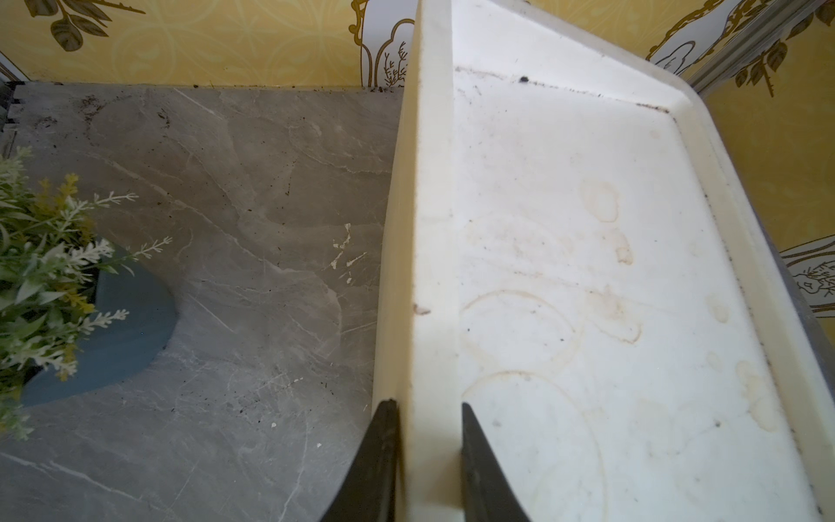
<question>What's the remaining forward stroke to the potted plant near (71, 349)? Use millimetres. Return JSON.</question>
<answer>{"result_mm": 70}</answer>
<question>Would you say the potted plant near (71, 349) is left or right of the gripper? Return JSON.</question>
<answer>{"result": "left"}</answer>
